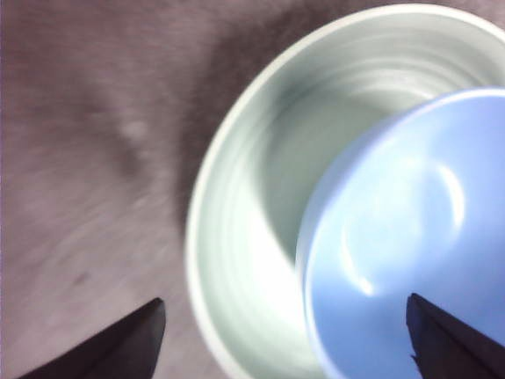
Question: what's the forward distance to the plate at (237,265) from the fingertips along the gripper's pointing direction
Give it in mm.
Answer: Looking down the gripper's axis, the fingertips are behind the plate at (237,265) by 58 mm.

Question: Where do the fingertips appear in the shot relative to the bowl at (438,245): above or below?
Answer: In the shot, the fingertips are below the bowl at (438,245).

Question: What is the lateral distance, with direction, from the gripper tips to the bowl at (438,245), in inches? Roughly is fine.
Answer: For the fingers to line up with the bowl at (438,245), the hand should shift 3 in right.

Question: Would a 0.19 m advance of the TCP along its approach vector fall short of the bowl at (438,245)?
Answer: No

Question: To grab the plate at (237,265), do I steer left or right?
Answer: The plate at (237,265) is positioned to the gripper's left.

